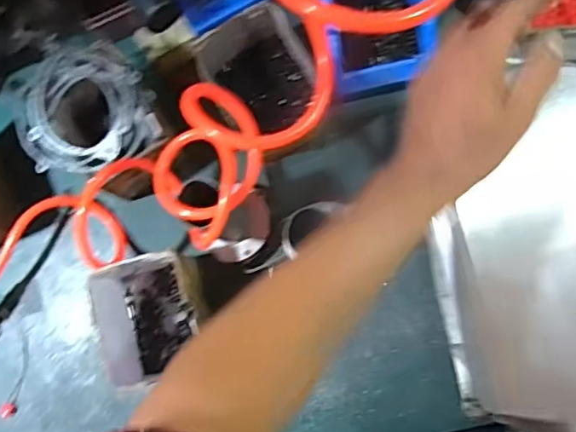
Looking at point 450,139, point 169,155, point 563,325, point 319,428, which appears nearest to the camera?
point 450,139

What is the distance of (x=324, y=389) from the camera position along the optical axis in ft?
2.23

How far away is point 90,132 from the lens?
2.519 ft

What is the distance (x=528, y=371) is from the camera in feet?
1.53

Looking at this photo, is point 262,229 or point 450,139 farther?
point 262,229

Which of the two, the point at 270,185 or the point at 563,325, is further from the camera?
the point at 270,185

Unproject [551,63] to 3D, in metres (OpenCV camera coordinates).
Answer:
(0.168, -0.095, 0.382)

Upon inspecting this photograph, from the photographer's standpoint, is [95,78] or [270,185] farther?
[270,185]

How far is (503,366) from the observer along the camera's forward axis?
1.555ft

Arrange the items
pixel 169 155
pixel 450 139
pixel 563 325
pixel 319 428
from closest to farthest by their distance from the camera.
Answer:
pixel 450 139, pixel 563 325, pixel 169 155, pixel 319 428

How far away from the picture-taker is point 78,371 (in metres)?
0.73

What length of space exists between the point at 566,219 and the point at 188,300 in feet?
1.24

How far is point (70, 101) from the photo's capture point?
2.321 ft

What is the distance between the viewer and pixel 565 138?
0.48m

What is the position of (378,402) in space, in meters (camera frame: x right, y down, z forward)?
(0.109, 0.226, 0.667)

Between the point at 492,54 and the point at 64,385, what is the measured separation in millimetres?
641

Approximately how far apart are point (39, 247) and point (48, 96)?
0.20 m

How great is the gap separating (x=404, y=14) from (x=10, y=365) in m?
0.66

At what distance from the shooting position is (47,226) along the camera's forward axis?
0.74 meters

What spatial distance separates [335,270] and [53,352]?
52.1 cm

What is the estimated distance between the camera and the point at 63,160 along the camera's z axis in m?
0.63

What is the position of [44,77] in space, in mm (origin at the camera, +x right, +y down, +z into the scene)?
(-281, -156, 661)

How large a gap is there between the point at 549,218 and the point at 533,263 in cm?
3.8
